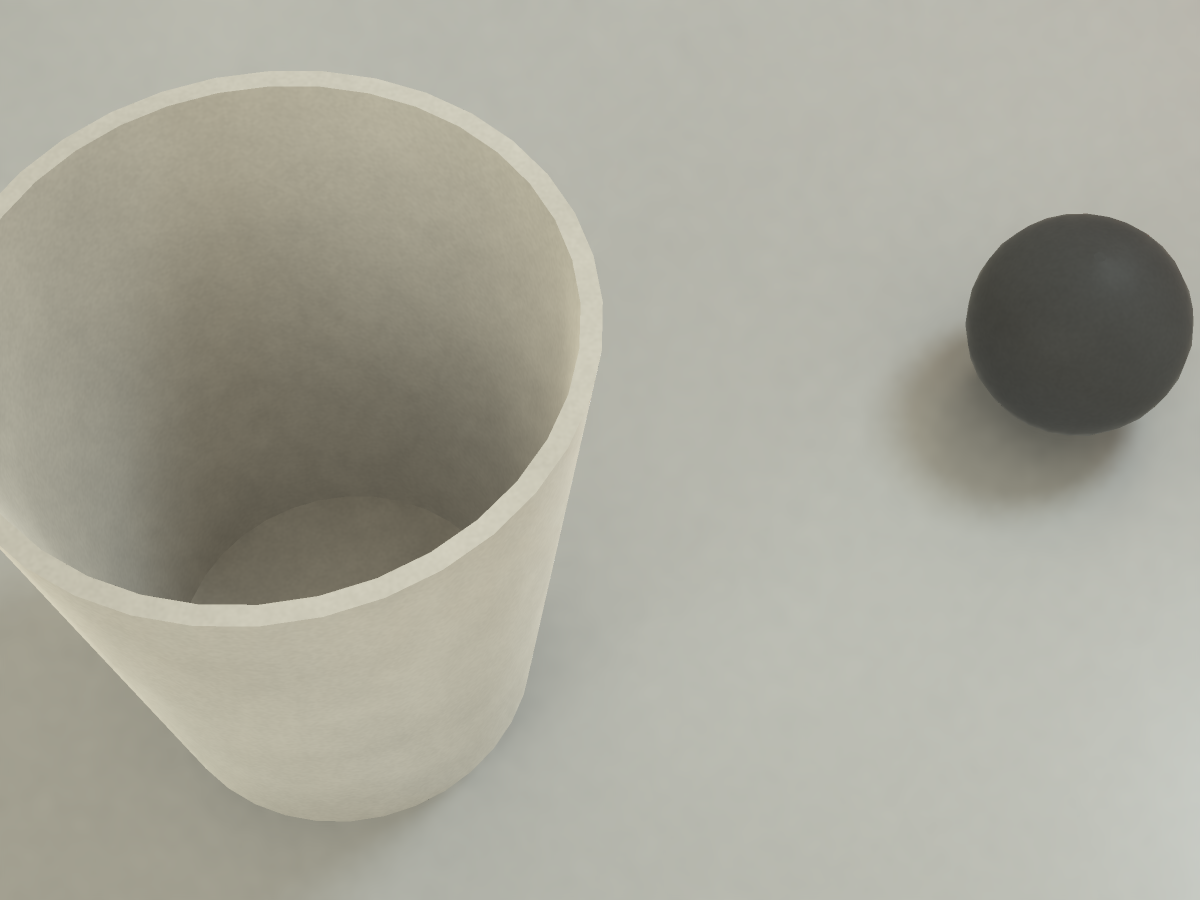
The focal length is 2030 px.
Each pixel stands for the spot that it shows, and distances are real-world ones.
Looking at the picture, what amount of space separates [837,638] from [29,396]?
5.65 inches

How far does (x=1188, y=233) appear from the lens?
1.313 feet

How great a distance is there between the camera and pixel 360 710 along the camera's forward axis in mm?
284

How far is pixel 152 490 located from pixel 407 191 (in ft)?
0.232

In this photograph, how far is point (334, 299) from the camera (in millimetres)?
327

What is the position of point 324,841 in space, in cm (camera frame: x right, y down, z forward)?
(-4.6, 6.5, 33.5)

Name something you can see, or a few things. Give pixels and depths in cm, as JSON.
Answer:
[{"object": "cup", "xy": [298, 422], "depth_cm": 34.9}]

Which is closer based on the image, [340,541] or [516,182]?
[516,182]

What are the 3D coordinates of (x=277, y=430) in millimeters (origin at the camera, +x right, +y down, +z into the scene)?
(-56, -3, 349)

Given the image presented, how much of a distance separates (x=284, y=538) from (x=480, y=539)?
0.116 meters

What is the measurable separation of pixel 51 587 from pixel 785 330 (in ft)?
0.574

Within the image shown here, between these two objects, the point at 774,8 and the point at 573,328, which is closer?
the point at 573,328

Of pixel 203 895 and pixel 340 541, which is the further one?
pixel 340 541

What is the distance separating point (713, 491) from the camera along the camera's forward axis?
37.0 centimetres

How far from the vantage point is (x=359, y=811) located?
1.090ft

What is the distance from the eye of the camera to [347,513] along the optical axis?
364 mm

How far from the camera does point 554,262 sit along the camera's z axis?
285 millimetres

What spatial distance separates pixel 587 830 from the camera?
13.22 inches
